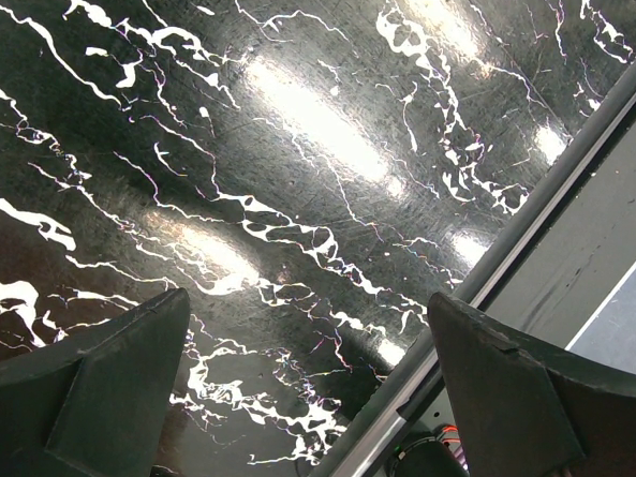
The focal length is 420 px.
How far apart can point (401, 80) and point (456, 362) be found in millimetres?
237

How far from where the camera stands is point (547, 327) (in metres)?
0.418

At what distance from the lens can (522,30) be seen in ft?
1.060

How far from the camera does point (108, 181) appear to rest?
0.266 m

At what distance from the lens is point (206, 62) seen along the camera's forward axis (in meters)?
0.264

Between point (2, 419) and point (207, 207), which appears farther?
point (207, 207)

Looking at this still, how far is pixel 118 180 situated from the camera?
0.267m

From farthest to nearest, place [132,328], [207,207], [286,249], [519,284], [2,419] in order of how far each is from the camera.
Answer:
[519,284]
[286,249]
[207,207]
[132,328]
[2,419]

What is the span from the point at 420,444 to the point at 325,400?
11.1 centimetres

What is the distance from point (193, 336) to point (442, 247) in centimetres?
21.5

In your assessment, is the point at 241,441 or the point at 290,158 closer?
the point at 290,158

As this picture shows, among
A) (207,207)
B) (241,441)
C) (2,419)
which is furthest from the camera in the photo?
(241,441)

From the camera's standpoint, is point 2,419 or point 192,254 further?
point 192,254

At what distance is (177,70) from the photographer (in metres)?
0.260

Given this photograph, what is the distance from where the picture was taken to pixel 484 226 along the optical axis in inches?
14.35

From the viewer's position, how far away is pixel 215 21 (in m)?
0.259

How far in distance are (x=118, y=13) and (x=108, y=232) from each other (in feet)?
0.434

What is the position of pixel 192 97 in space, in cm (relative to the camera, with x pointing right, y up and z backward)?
(-8.0, 9.0, -26.7)

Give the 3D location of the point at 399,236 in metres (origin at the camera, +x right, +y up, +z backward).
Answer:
(0.066, 0.002, -0.342)

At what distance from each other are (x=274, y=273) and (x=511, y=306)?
23.5 cm

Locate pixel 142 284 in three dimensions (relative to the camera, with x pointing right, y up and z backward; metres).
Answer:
(-0.123, -0.032, -0.290)

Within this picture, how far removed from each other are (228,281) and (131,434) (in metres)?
0.208

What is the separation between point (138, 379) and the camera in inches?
4.18
